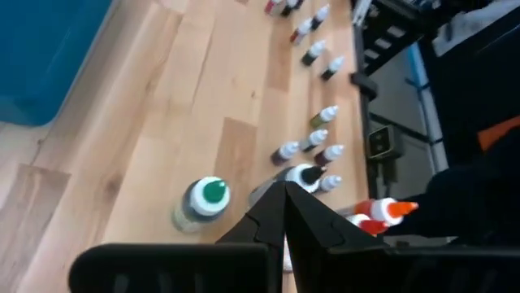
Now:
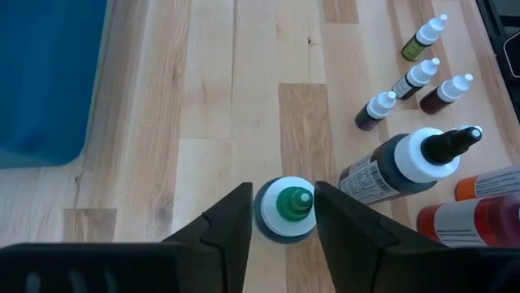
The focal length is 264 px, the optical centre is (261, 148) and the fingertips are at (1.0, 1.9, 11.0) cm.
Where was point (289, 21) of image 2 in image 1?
[243, 77]
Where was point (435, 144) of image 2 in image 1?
[307, 173]
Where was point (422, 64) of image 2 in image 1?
[318, 132]
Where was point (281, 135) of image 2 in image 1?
[218, 152]
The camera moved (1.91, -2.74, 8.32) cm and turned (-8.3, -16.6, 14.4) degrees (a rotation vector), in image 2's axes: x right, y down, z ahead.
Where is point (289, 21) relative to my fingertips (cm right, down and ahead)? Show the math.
Match in image 1: (243, 77)
Lens distortion: small
With the camera's turn undone = (243, 77) rotated by (8.3, 16.6, -14.4) degrees = (297, 30)
Parallax in y = 30 - 21 = 9 px, too small to triangulate
Depth ≈ 27.3 cm
Right of the camera = (x - centre x) × depth / focal length = (289 - 261) × 27.3 / 264 = 2.9 cm
Down from the camera = (y - centre y) × depth / focal length = (21 - 148) × 27.3 / 264 = -13.1 cm
From the fingertips = (right, down, depth) - fingertips = (2.9, -13.1, 27.3) - (1.0, 1.9, 11.0) = (1.9, -15.0, 16.3) cm
If I closed now, would that point be between the fingertips? no
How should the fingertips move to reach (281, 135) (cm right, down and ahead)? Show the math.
Match in image 1: (218, 152)
Lens distortion: small
With the camera's turn undone = (218, 152) rotated by (8.3, 16.6, -14.4) degrees = (292, 115)
Parallax in y = 115 - 135 = -20 px
Pixels from centre = 115 - 148 = -33 px
Depth = (focal length × move down - pixels from centre × move ahead) / parallax = (264 × (-2.74) - (-33) × 8.32) / (-20) = (-723.36 - (-274.56)) / (-20) = -448.8 / (-20) = 22.4 cm
Right of the camera = (x - centre x) × depth / focal length = (281 - 261) × 22.4 / 264 = 1.7 cm
Down from the camera = (y - centre y) × depth / focal length = (135 - 148) × 22.4 / 264 = -1.1 cm
From the fingertips = (right, down, depth) - fingertips = (1.7, -1.1, 22.4) - (1.0, 1.9, 11.0) = (0.7, -3.0, 11.4) cm
If I closed now, would that point be between the fingertips? no
